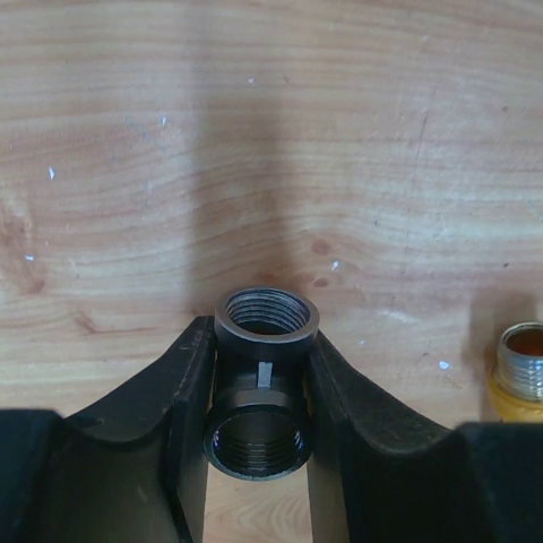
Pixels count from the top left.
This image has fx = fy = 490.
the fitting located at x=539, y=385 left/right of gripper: Right
